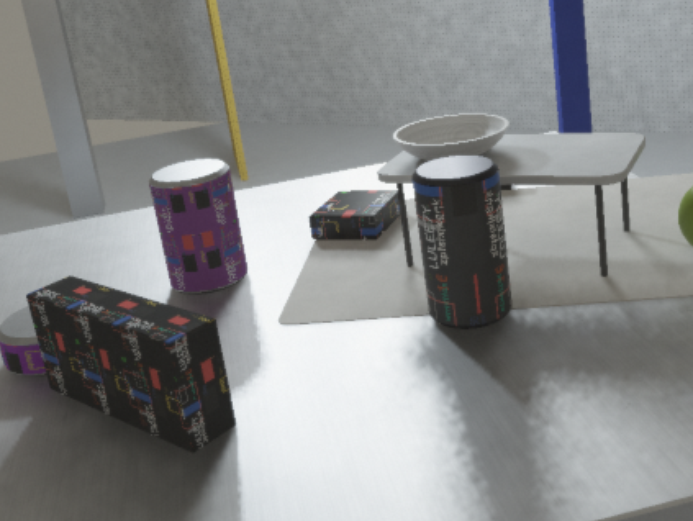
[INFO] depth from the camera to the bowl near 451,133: 89 centimeters.
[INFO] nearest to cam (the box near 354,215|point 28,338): Point 28,338.
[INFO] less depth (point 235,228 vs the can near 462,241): The can near 462,241.
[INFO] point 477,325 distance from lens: 73 centimeters.
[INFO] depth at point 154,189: 85 centimeters.
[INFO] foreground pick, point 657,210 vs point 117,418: Point 117,418.
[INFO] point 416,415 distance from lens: 63 centimeters.
